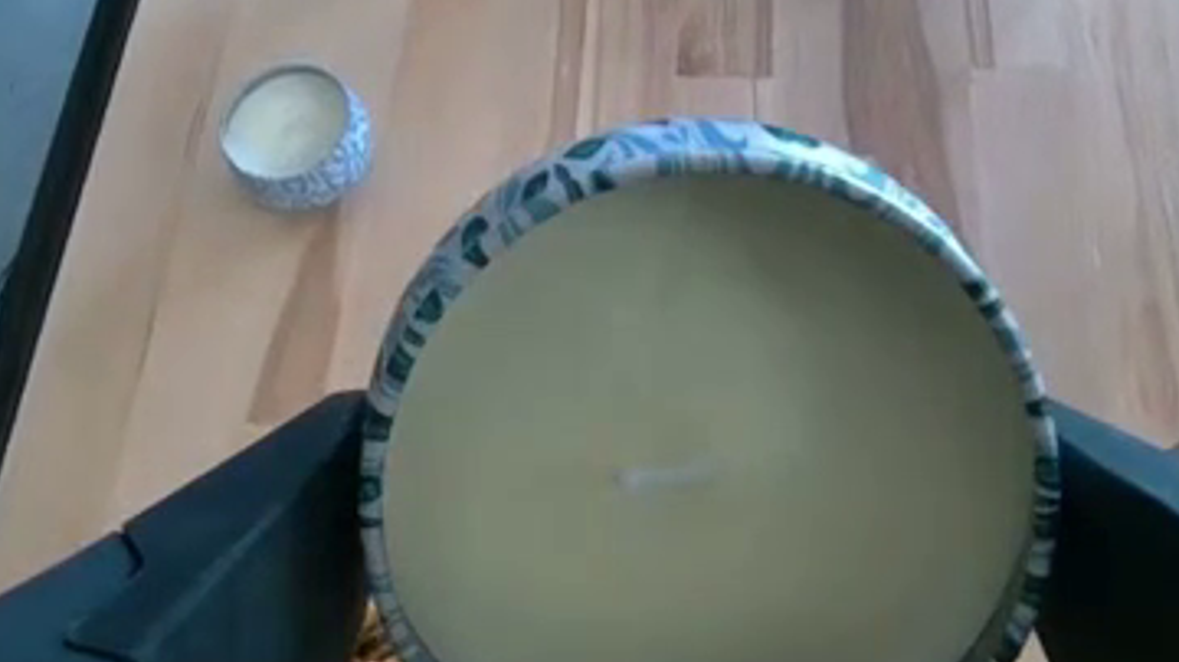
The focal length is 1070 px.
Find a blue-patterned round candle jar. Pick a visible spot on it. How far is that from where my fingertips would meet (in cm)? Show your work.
Where the fingertips would meet: pixel (709, 434), depth ≈ 10.9 cm
Blue-patterned round candle jar: pixel (299, 152), depth ≈ 45.7 cm
Forward = object depth - fingertip depth = 45.7 - 10.9 = 34.8 cm
Right of the fingertips ≈ -14.3 cm
Down from the fingertips ≈ -6.2 cm
Total distance = √(forward² + right² + down²) = √(34.8² + (-14.3)² + (-6.2)²) = 38.1 cm
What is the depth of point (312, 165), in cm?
45.4
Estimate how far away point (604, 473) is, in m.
0.094
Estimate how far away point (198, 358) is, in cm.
45.6
